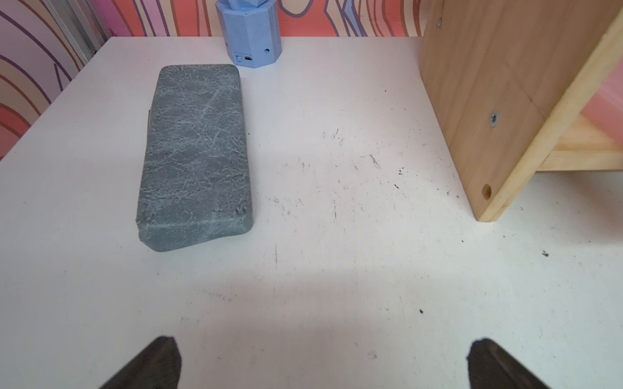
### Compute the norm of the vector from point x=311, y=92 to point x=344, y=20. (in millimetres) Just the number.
157

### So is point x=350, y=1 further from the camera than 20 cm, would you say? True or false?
true

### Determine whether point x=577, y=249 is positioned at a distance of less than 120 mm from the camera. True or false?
false

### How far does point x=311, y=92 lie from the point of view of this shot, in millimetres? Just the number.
295

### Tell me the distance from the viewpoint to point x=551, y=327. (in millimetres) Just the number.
157

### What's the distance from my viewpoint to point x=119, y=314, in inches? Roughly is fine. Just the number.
7

